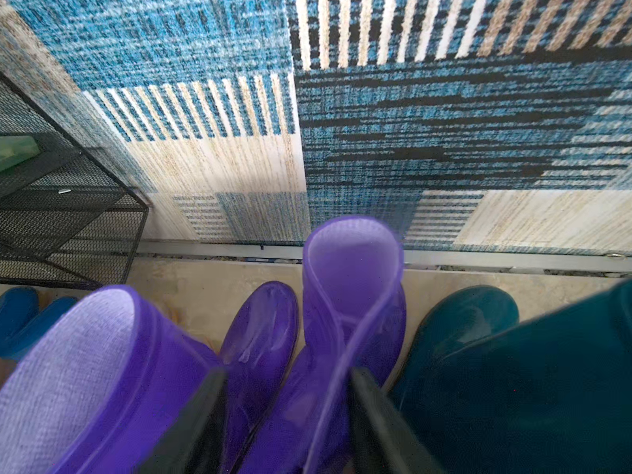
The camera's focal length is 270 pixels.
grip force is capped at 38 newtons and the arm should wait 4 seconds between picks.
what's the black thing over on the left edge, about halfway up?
a black mesh rack
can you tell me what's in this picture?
shiny purple and teal rubber boots sit on the floor in front of a blue, black and cream patterned fabric, with a black mesh rack on the left.
what depth is the point at (x=467, y=327) at
Give it in centimetres.
Around 31.3 cm.
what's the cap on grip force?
the grip force is capped at 38 newtons.
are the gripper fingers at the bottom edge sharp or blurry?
blurry
